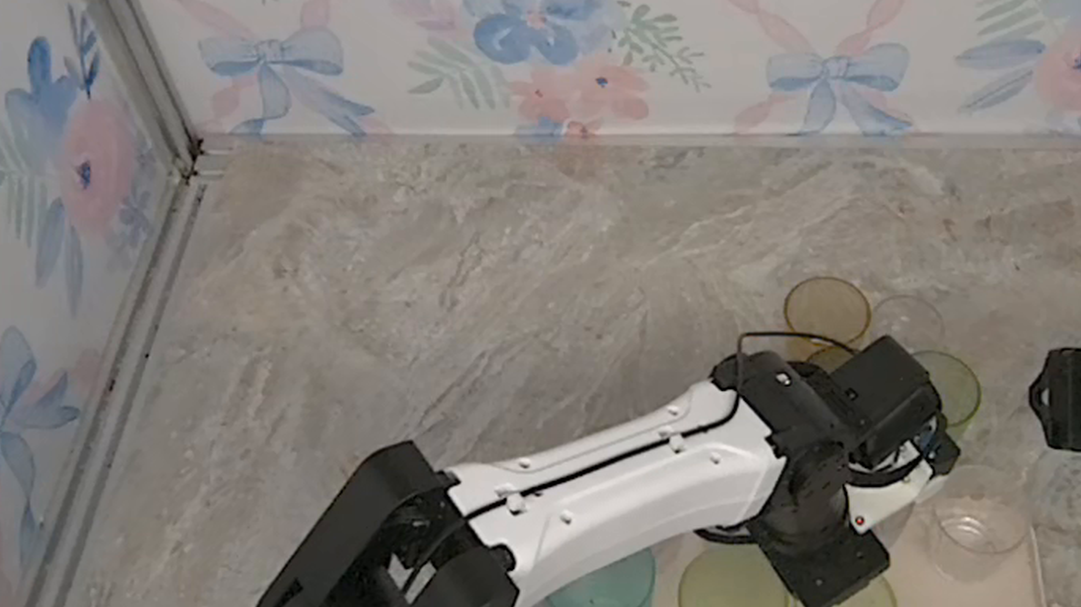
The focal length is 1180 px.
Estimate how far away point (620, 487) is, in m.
0.543
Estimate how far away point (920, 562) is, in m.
0.943
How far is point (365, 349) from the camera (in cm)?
108.1
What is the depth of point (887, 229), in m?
1.181
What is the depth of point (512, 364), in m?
1.072
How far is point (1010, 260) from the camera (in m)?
1.156
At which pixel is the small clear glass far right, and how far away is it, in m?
(977, 514), 0.947 m
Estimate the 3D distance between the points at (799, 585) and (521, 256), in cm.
50.1
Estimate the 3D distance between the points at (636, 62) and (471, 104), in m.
0.186
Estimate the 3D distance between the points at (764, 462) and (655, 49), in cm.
68.4
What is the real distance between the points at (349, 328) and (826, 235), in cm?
46.9
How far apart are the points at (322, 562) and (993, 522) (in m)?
0.603
